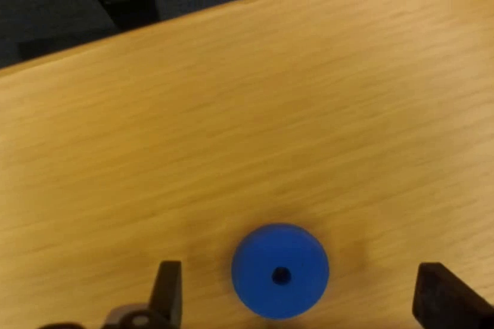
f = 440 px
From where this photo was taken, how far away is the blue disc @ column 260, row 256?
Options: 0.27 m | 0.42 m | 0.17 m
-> 0.17 m
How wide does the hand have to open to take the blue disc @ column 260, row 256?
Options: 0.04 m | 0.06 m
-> 0.04 m
